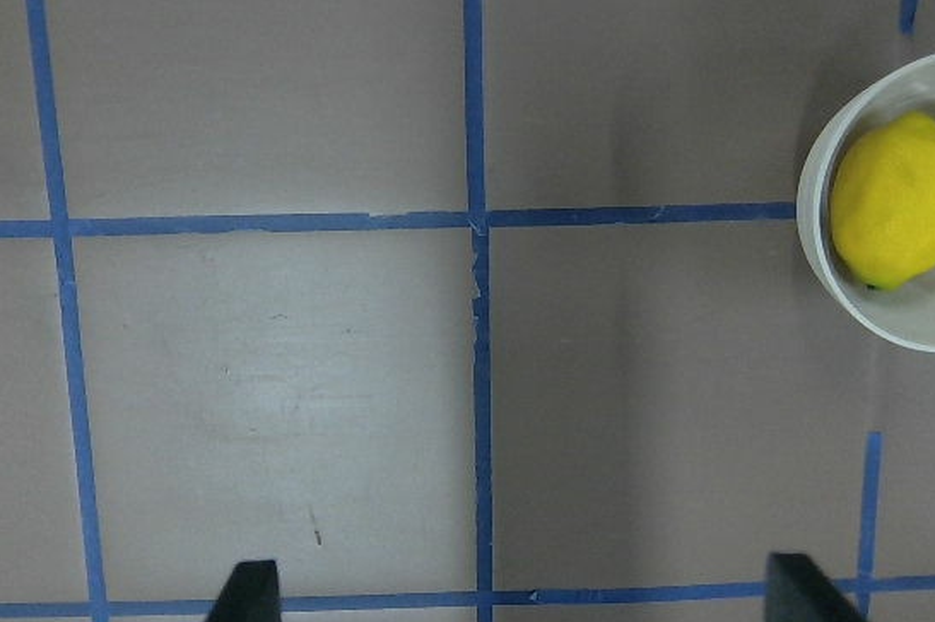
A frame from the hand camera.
Getting the TCP in line with the bowl seen at (930, 328) takes 0.239 m right and 0.006 m up.
The camera is separated from the bowl seen at (930, 328) by 0.423 m.
